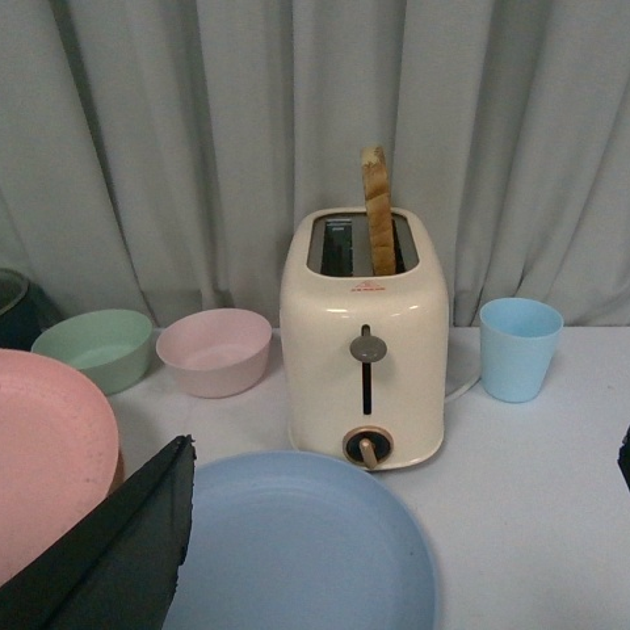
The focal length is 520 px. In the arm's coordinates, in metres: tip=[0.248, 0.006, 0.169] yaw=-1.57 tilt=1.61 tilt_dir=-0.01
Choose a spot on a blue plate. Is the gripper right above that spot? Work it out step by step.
Blue plate: at (297, 544)
Spot straight below the gripper: below the image
Error right in the image ≈ -0.049 m
Error up in the image ≈ 0.178 m
Image right, in the arm's axes = (cos(yaw), sin(yaw)) = (cos(-1.57), sin(-1.57)) = (0.001, -1.000)
Image up, in the arm's axes = (-sin(yaw), cos(yaw)) = (1.000, 0.001)
Move = error right × image right + error up × image up = -0.049 × (0.001, -1.000) + 0.178 × (1.000, 0.001) = (0.178, 0.049) m
New position = tip + move = (0.248, 0.006) + (0.178, 0.049) = (0.426, 0.055) m
Distance to move = √(0.178² + 0.049²) = 0.185 m
Lined up (within 0.02 m)? 0.185 ≥ 0.02, so no
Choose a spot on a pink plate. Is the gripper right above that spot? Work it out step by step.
Pink plate: at (1, 474)
Spot straight below the gripper: below the image
Error right in the image ≈ -0.273 m
Error up in the image ≈ 0.215 m
Image right, in the arm's axes = (cos(yaw), sin(yaw)) = (cos(-1.57), sin(-1.57)) = (0.001, -1.000)
Image up, in the arm's axes = (-sin(yaw), cos(yaw)) = (1.000, 0.001)
Move = error right × image right + error up × image up = -0.273 × (0.001, -1.000) + 0.215 × (1.000, 0.001) = (0.215, 0.273) m
New position = tip + move = (0.248, 0.006) + (0.215, 0.273) = (0.463, 0.279) m
Distance to move = √(0.215² + 0.273²) = 0.347 m
Lined up (within 0.02 m)? 0.347 ≥ 0.02, so no
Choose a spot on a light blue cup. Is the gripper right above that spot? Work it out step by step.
Light blue cup: at (519, 347)
Spot straight below the gripper: below the image
Error right in the image ≈ 0.144 m
Error up in the image ≈ 0.326 m
Image right, in the arm's axes = (cos(yaw), sin(yaw)) = (cos(-1.57), sin(-1.57)) = (0.001, -1.000)
Image up, in the arm's axes = (-sin(yaw), cos(yaw)) = (1.000, 0.001)
Move = error right × image right + error up × image up = 0.144 × (0.001, -1.000) + 0.326 × (1.000, 0.001) = (0.326, -0.144) m
New position = tip + move = (0.248, 0.006) + (0.326, -0.144) = (0.574, -0.138) m
Distance to move = √(0.326² + (-0.144)²) = 0.356 m
Lined up (within 0.02 m)? 0.356 ≥ 0.02, so no
